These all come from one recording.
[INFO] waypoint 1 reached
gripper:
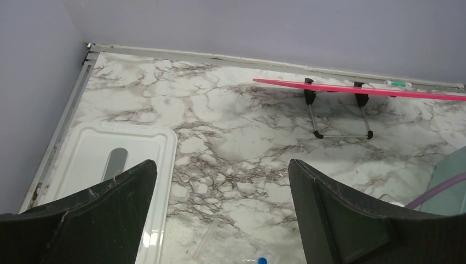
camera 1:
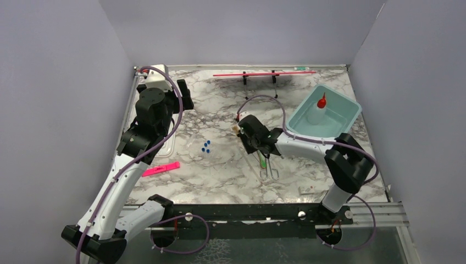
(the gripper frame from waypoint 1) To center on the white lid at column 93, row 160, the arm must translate left.
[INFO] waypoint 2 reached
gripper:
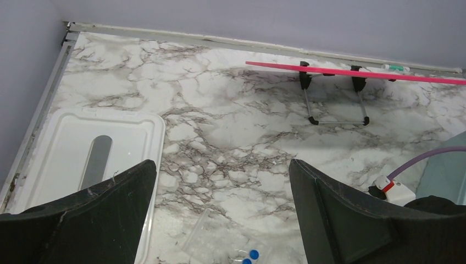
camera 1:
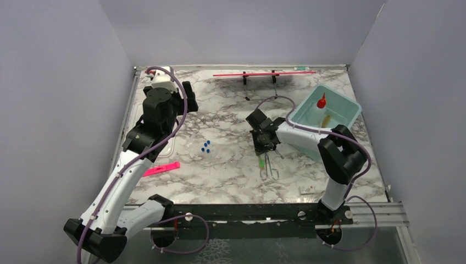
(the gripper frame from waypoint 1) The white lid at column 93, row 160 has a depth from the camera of 46.0cm.
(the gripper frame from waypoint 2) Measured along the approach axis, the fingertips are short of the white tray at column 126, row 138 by 20.8cm.
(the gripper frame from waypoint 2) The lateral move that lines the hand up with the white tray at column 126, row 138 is 19.9cm to the left.
